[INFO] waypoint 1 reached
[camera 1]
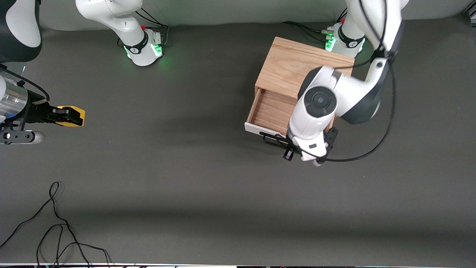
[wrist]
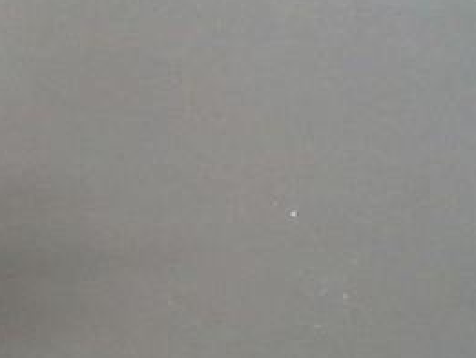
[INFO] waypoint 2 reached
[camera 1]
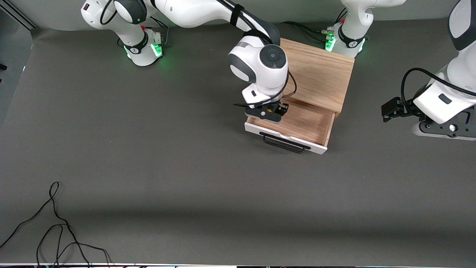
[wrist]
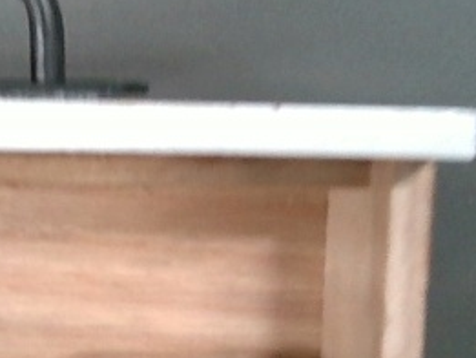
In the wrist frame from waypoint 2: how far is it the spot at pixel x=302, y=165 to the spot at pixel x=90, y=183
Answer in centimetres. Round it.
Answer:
approximately 6 cm
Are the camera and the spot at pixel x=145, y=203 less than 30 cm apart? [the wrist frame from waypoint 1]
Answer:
nope
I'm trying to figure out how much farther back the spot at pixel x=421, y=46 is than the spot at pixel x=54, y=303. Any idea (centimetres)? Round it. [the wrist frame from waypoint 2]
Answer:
approximately 11 cm
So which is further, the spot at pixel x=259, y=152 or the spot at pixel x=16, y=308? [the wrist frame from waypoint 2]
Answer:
the spot at pixel x=16, y=308
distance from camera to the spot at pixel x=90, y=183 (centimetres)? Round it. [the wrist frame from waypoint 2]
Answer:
approximately 20 cm
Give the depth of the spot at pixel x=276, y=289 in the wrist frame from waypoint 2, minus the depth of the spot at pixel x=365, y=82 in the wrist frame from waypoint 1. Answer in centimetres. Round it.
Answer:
-35 cm
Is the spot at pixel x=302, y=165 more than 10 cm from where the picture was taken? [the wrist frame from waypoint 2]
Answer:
yep
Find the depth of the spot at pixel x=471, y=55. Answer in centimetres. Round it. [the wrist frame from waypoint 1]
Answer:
approximately 57 cm
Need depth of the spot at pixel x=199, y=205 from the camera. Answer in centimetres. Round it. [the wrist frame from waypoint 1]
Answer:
approximately 57 cm
